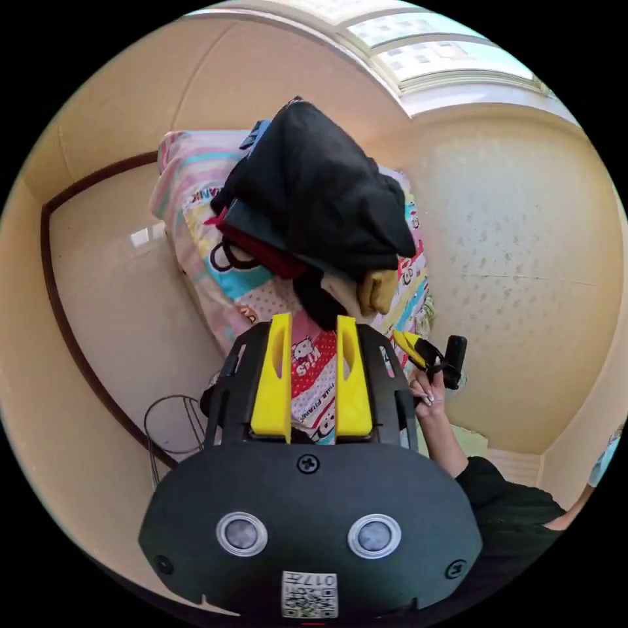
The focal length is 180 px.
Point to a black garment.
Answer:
(327, 183)

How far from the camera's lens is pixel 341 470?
0.145 ft

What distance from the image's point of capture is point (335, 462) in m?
0.046

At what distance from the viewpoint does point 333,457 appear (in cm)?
4.8
